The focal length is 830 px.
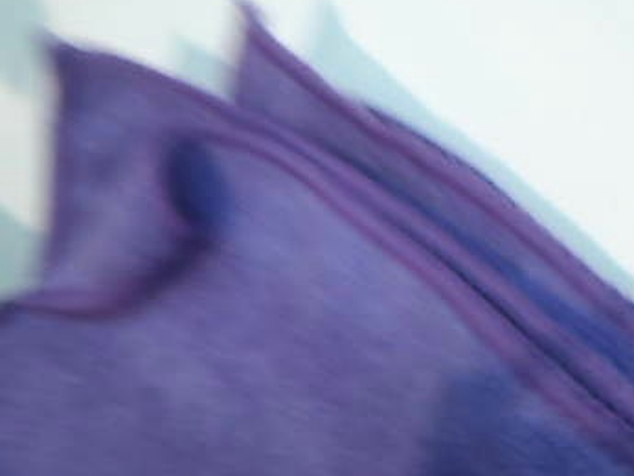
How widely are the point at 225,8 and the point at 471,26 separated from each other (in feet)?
0.221

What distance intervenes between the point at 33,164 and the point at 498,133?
147 mm

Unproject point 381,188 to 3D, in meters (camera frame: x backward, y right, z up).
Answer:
(-0.163, 0.013, 0.010)

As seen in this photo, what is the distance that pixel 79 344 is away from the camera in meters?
0.213

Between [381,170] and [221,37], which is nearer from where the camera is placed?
[381,170]

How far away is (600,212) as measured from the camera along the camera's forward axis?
0.151 metres

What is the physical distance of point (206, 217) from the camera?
18.3 centimetres

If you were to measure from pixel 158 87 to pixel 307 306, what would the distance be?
5.9 centimetres

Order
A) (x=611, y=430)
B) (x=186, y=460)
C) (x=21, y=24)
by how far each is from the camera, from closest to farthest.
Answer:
(x=611, y=430) < (x=186, y=460) < (x=21, y=24)

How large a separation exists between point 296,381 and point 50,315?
77 millimetres

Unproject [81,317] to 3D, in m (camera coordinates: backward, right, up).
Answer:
(-0.213, -0.060, -0.020)

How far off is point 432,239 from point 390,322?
0.72 inches

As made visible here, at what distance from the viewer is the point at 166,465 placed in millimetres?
198

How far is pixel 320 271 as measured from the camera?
0.173m

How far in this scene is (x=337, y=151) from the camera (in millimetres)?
166

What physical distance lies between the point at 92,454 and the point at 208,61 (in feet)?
0.331

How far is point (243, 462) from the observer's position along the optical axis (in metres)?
0.186

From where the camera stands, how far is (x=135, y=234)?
195mm

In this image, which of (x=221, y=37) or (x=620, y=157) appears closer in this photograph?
(x=620, y=157)

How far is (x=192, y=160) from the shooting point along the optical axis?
184 mm

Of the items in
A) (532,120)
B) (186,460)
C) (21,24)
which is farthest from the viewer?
(21,24)

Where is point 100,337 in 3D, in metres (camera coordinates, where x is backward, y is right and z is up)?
(-0.210, -0.054, -0.025)

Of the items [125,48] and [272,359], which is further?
[125,48]
